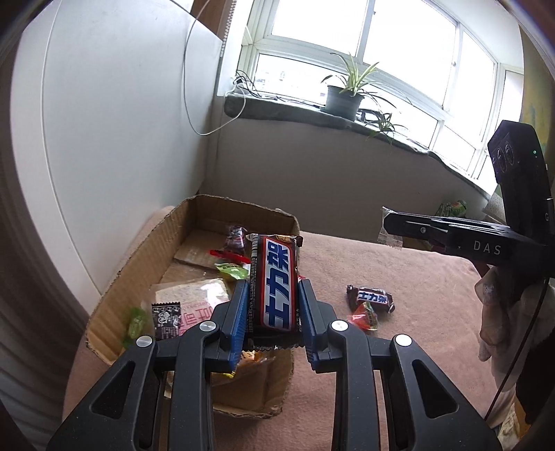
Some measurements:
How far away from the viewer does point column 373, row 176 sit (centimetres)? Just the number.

76.1

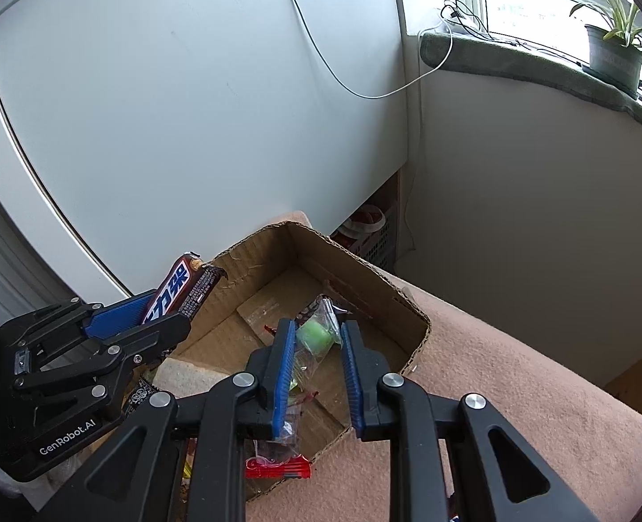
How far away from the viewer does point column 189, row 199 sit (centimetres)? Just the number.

26.7

